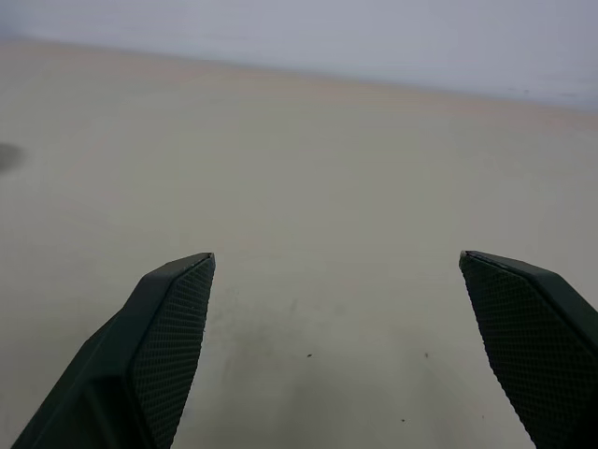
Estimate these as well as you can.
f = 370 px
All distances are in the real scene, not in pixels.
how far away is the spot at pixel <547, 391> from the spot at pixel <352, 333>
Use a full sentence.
The segment joining the spot at pixel <352, 333> and the spot at pixel <547, 391> has a length of 10.0 cm.
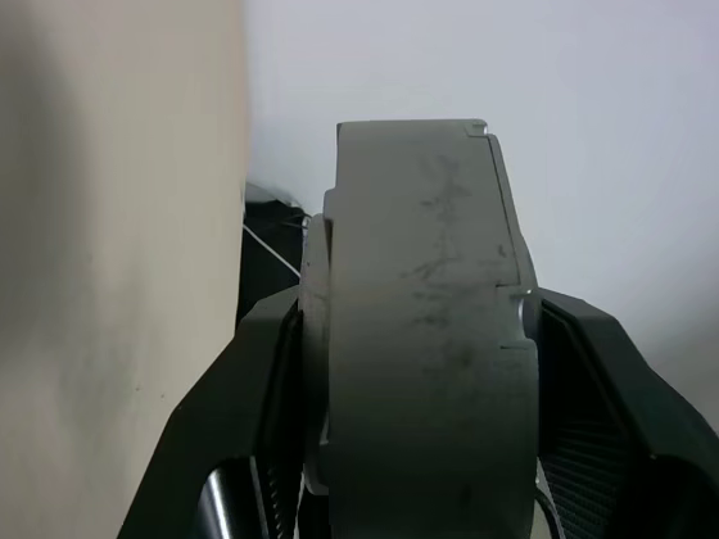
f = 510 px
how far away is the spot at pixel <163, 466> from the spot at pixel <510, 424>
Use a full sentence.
The segment joining the spot at pixel <510, 424> and the spot at pixel <163, 466> has a length of 4.5 cm.
